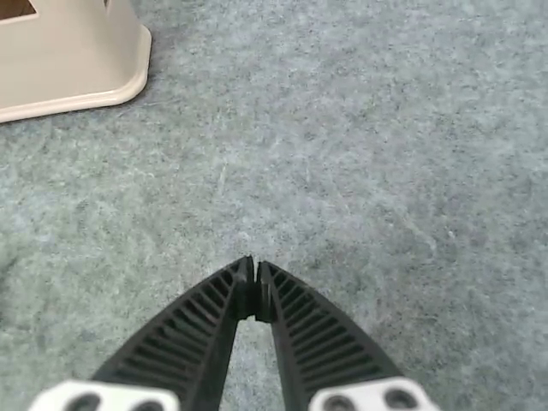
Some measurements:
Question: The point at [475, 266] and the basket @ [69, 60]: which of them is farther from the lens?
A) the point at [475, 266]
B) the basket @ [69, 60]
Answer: B)

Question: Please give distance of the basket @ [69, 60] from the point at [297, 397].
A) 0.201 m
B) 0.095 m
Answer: A)

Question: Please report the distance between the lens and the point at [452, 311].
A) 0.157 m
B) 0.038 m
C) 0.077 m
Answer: A)

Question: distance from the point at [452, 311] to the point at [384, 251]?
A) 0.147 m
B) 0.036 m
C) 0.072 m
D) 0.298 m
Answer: B)

